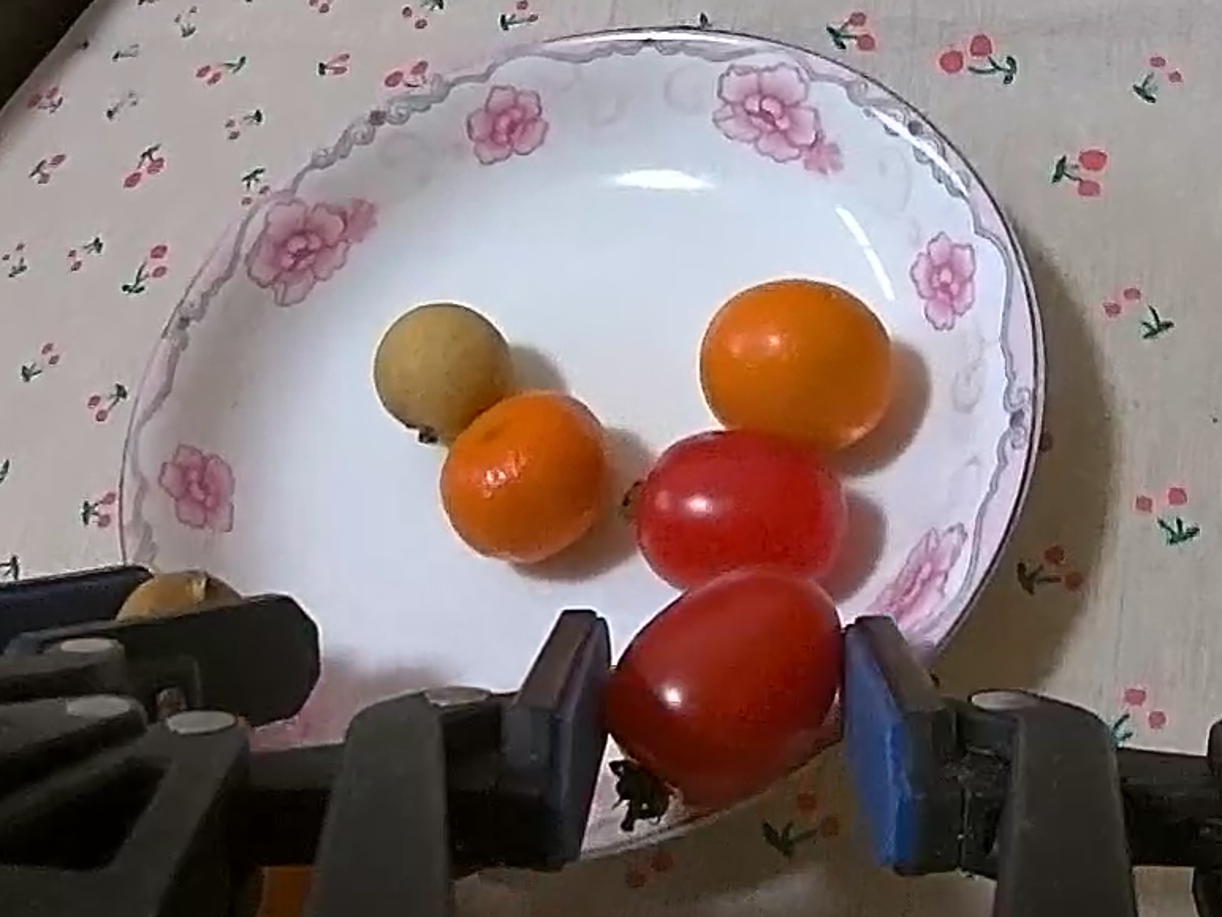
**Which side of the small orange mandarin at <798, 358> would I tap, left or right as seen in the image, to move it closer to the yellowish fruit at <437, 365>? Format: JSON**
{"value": "right"}

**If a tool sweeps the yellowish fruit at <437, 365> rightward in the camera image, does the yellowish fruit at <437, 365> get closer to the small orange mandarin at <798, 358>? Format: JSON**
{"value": "yes"}

